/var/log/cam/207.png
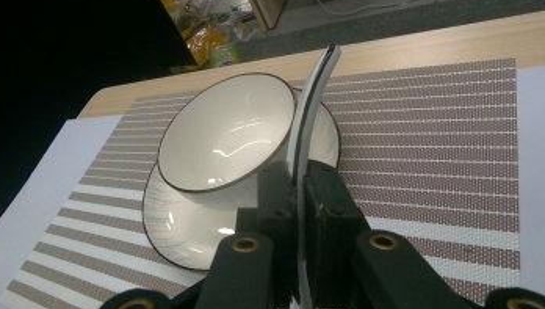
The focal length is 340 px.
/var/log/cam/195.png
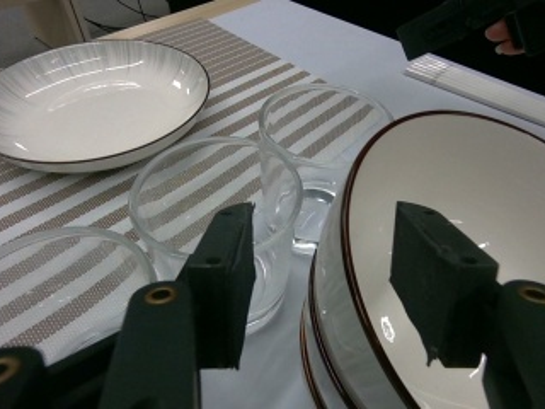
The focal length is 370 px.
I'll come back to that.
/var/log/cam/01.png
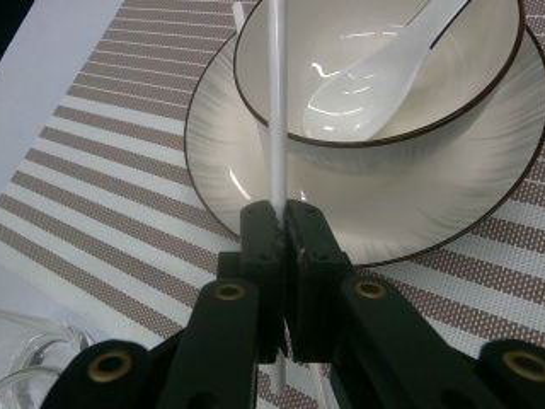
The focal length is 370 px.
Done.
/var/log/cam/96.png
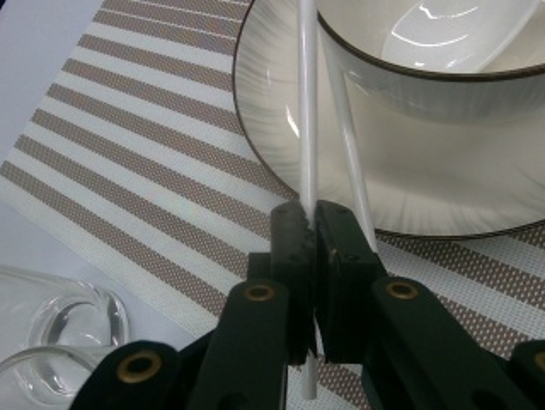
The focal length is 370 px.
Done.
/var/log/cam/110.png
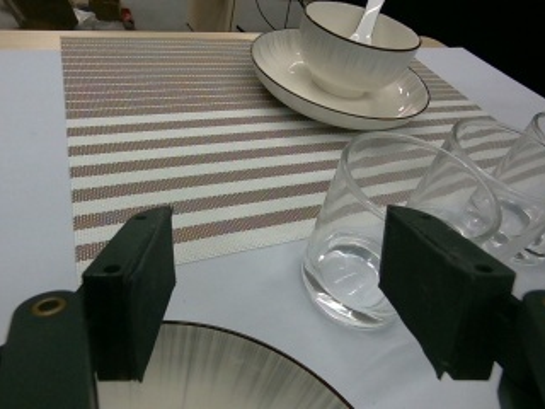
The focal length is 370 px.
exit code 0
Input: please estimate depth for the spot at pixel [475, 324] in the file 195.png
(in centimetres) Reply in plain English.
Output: The spot at pixel [475, 324] in the file 195.png sits 7.1 cm from the camera.
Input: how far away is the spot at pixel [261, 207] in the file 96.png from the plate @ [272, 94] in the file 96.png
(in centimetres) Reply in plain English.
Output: The straight-line distance between the plate @ [272, 94] in the file 96.png and the spot at pixel [261, 207] in the file 96.png is 5.7 cm.
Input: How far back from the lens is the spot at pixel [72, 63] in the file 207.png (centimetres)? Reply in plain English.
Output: Relative to the camera, the spot at pixel [72, 63] in the file 207.png sits at a depth of 114.9 cm.
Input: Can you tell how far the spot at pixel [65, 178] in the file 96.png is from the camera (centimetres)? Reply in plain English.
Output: The estimated depth of the spot at pixel [65, 178] in the file 96.png from the camera is 24.8 cm.
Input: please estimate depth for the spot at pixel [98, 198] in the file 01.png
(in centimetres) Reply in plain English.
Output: The estimated depth of the spot at pixel [98, 198] in the file 01.png from the camera is 26.2 cm.
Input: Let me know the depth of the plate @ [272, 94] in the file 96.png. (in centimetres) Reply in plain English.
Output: The plate @ [272, 94] in the file 96.png is at a depth of 18.7 cm.
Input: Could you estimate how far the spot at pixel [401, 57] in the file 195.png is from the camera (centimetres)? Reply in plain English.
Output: The estimated depth of the spot at pixel [401, 57] in the file 195.png from the camera is 43.2 cm.
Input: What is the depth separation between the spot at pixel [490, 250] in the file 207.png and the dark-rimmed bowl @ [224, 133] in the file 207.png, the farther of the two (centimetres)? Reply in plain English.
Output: The camera's distance to the dark-rimmed bowl @ [224, 133] in the file 207.png is greater than its distance to the spot at pixel [490, 250] in the file 207.png by 9.5 cm.
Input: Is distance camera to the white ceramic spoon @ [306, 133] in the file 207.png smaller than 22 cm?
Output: Yes
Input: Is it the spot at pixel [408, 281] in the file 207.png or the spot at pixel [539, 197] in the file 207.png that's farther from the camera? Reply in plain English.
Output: As for the spot at pixel [408, 281] in the file 207.png and the spot at pixel [539, 197] in the file 207.png, the farther away is the spot at pixel [539, 197] in the file 207.png.
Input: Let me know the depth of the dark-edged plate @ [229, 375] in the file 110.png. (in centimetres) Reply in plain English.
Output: The dark-edged plate @ [229, 375] in the file 110.png has a depth from the camera of 14.6 cm.
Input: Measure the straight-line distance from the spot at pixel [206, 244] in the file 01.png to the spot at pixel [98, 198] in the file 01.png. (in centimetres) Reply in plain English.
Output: Straight-line distance, the spot at pixel [206, 244] in the file 01.png to the spot at pixel [98, 198] in the file 01.png: 10.0 cm.
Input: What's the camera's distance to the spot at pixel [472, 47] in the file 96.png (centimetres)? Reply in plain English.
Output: The spot at pixel [472, 47] in the file 96.png sits 14.3 cm from the camera.
